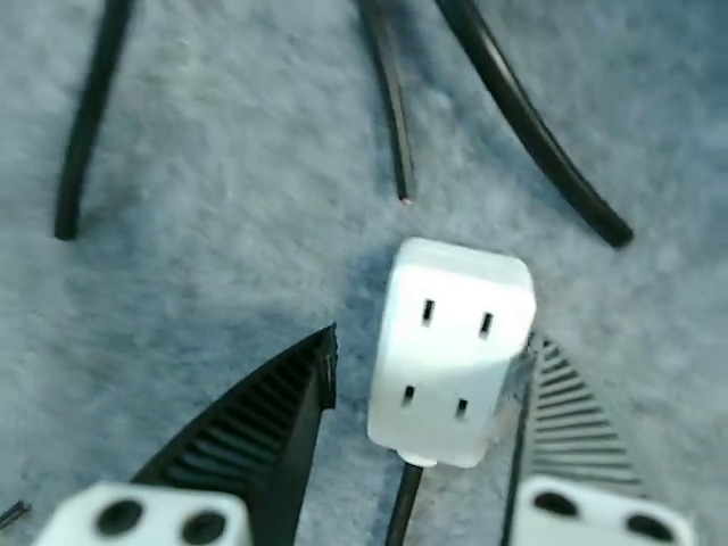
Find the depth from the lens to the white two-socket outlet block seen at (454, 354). From the viewpoint of this photo, the white two-socket outlet block seen at (454, 354) is 4.6 inches away.
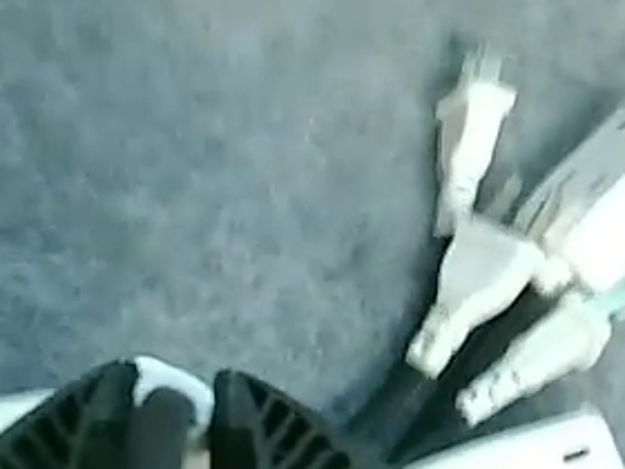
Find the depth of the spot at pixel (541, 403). From the viewpoint of this photo, the spot at pixel (541, 403) is 10.2 inches away.
